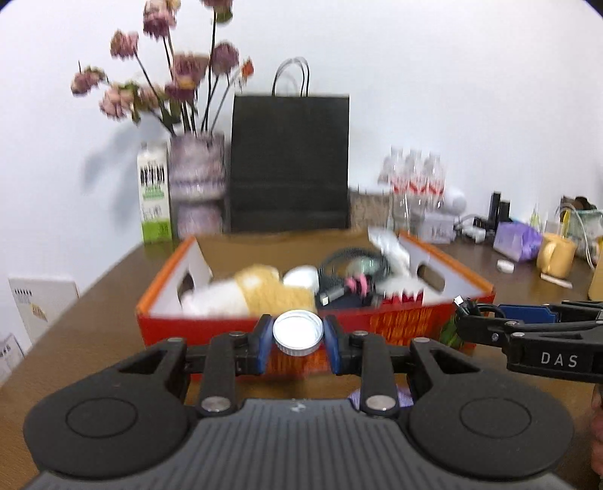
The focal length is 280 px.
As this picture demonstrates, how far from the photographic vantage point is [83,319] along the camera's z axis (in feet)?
0.916

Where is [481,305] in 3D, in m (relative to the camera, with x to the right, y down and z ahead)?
(0.146, 0.043, 0.189)

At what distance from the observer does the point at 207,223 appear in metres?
0.600

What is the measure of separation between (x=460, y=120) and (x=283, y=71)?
21.03 inches

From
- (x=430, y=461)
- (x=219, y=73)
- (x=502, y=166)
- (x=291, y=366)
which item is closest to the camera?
(x=430, y=461)

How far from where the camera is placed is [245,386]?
21.5 cm

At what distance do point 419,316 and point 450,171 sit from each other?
0.685 m

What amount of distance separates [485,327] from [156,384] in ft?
0.670

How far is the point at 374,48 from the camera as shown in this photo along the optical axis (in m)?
0.594

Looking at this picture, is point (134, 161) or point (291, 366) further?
point (134, 161)

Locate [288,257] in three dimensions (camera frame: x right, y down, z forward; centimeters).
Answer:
(-1.7, 0.8, 42.4)

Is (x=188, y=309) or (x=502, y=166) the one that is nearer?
(x=188, y=309)

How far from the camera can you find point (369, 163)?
701mm

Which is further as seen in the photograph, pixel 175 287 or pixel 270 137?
pixel 270 137

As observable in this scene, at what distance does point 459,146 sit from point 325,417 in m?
0.881

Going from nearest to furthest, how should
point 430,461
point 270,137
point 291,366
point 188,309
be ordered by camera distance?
point 430,461
point 291,366
point 188,309
point 270,137

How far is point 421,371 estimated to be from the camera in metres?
0.075

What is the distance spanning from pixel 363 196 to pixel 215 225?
340 mm

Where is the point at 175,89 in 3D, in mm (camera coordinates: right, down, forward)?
(-225, -295, 413)

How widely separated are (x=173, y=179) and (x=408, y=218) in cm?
54.5

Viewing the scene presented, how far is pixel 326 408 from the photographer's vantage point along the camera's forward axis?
57 millimetres

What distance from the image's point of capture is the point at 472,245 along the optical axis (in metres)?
0.622

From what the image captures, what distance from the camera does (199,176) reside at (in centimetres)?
54.9
